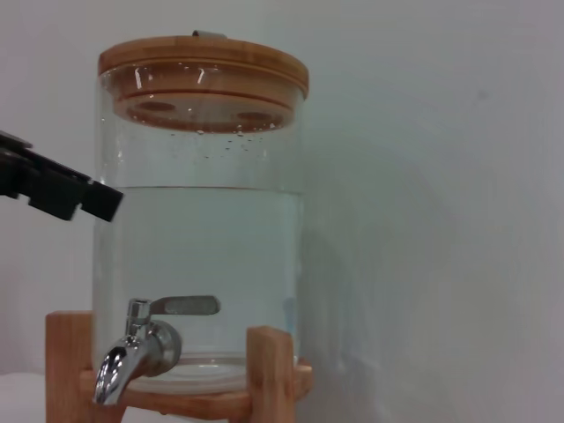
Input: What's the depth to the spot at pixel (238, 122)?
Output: 0.347 metres
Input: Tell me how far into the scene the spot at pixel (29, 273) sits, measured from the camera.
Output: 0.758 metres
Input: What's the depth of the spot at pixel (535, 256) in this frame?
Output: 0.388 metres
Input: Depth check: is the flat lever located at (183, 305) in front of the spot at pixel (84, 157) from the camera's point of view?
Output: yes
